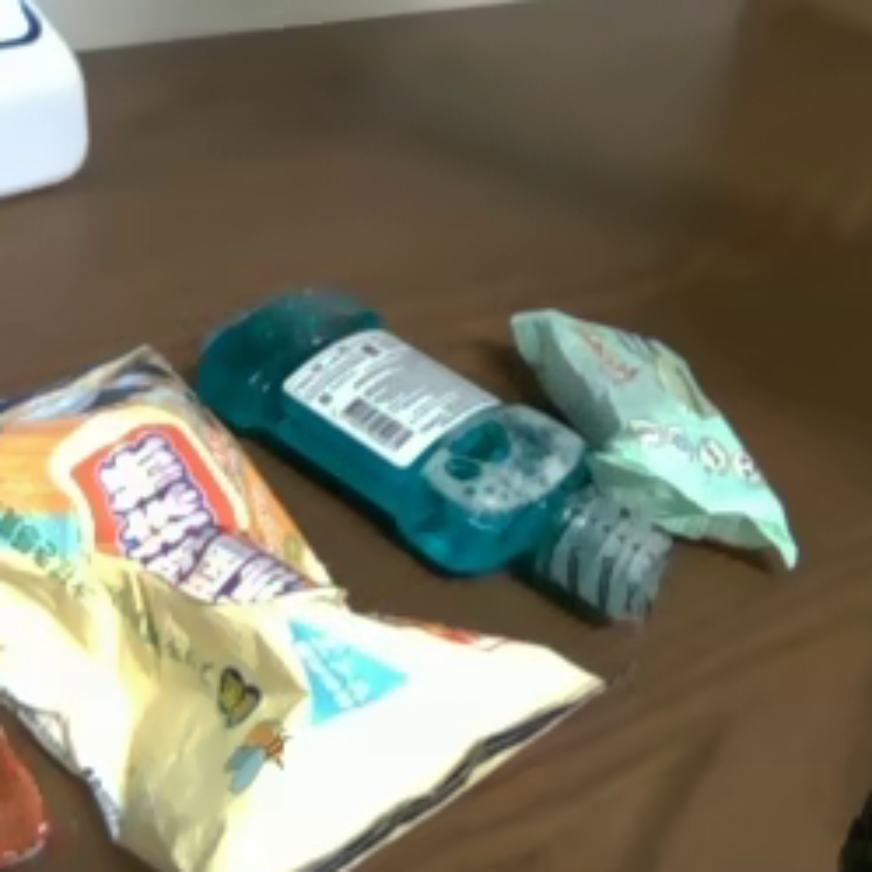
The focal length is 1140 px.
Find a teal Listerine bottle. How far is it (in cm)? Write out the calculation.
Location: (450, 457)
Edge pixels: (224, 329), (653, 588)
Size in pixels = sqrt((653 - 224)^2 + (588 - 329)^2) = 501 px
Physical size: about 17.1 cm
Distance from the camera = focal length * physical size / size in pixels = 1140 * 17.1 / 501 = 38.9 cm
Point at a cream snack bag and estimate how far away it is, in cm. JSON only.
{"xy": [271, 726], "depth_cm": 24.5}
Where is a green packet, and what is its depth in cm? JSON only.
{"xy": [670, 457], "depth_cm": 38.0}
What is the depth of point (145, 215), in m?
0.542
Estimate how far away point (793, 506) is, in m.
0.435
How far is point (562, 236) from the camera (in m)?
0.583
